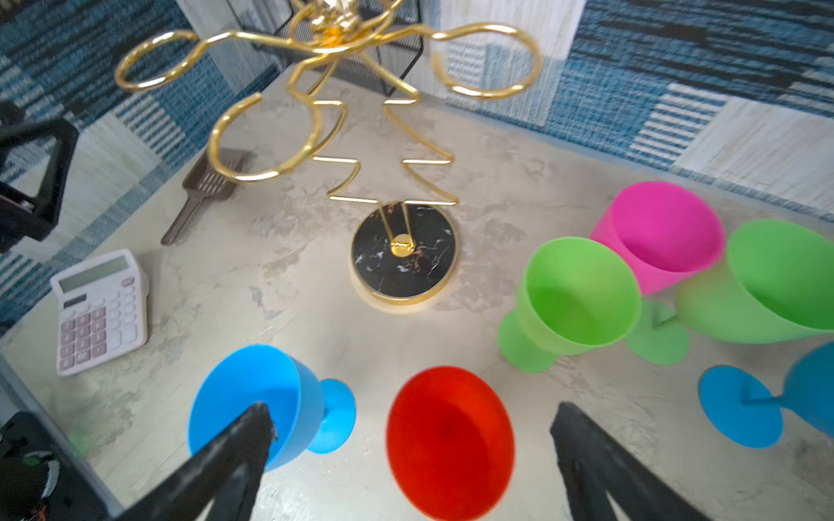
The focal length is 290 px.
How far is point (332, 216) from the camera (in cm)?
48.6
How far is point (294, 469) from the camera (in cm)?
33.2
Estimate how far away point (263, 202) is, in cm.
51.6
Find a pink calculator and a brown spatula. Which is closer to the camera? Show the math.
Pink calculator: at (102, 290), depth ≈ 43.5 cm
Brown spatula: at (204, 183), depth ≈ 54.6 cm
Comparison: 43.5 < 54.6
Answer: pink calculator
